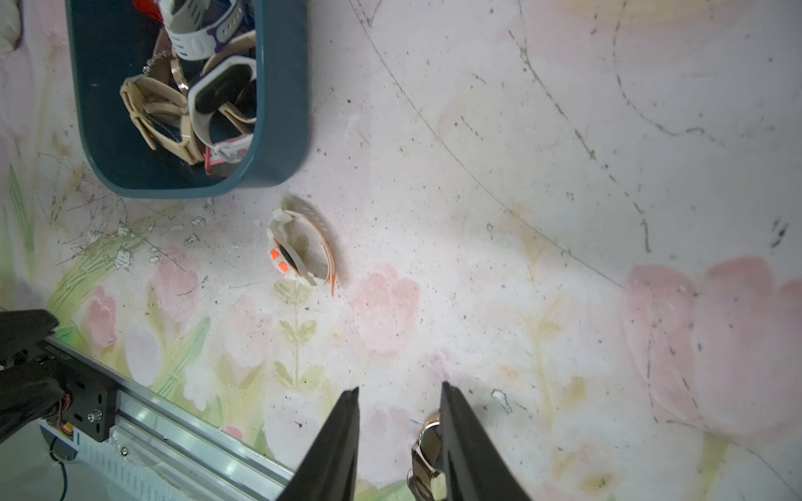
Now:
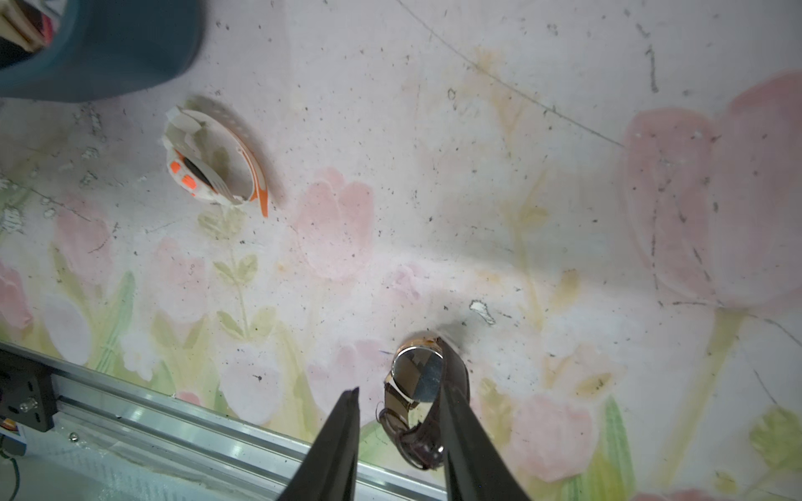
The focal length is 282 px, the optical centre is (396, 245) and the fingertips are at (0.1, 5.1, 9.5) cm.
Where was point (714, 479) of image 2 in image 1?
out of view
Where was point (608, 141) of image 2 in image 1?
[611, 282]
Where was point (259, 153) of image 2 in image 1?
[333, 244]
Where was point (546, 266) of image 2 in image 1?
[558, 371]
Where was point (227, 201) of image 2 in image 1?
[307, 282]
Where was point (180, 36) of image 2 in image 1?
[293, 159]
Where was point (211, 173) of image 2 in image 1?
[294, 254]
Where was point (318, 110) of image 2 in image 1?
[384, 221]
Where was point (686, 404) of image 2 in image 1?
out of view
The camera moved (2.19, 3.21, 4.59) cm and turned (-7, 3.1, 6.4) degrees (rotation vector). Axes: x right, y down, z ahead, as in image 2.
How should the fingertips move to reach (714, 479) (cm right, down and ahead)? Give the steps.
Match in image 1: out of view, so can't triangulate
Depth by eye ≈ 16.1 cm
Right of the camera ≈ 18.2 cm
Down from the camera ≈ 12.5 cm
Offset = (right, down, depth) - fingertips = (18.2, 12.5, 16.1) - (0.1, 5.1, 9.5) = (18.1, 7.4, 6.6) cm
If I closed now, would that point be between the fingertips? no
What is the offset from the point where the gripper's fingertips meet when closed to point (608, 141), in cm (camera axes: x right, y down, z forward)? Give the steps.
Match in image 1: (611, 282)
Lens distortion: small, but non-square pixels can throw off triangulation
Depth by eye ≈ 13.6 cm
Right of the camera ≈ 10.3 cm
Down from the camera ≈ -4.7 cm
Offset = (right, down, depth) - fingertips = (10.3, -4.7, 13.6) - (0.1, 5.1, 9.5) = (10.2, -9.8, 4.1) cm
If I closed now, would that point be between the fingertips? no
